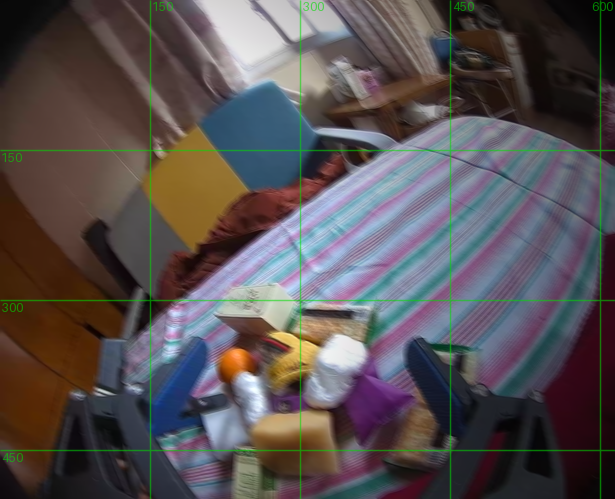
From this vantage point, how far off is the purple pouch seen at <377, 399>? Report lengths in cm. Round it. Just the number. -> 16
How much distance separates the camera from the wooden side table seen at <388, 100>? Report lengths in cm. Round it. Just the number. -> 69
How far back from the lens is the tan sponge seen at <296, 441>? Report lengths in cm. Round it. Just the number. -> 14
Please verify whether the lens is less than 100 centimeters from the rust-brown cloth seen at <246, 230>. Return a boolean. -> True
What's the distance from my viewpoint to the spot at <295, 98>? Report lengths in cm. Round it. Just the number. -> 95
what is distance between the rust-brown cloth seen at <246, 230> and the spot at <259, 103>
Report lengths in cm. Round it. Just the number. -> 64
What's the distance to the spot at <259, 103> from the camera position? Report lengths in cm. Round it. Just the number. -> 80
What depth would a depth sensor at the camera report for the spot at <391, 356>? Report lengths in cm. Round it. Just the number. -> 20
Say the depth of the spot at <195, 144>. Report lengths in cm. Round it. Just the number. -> 82
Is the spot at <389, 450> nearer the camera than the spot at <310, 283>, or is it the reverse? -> spot at <389, 450>
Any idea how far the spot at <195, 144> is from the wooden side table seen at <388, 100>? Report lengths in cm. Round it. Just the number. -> 80
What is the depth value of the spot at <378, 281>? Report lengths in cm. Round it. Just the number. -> 27
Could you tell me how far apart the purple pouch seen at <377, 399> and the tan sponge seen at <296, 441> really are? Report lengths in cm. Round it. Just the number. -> 7
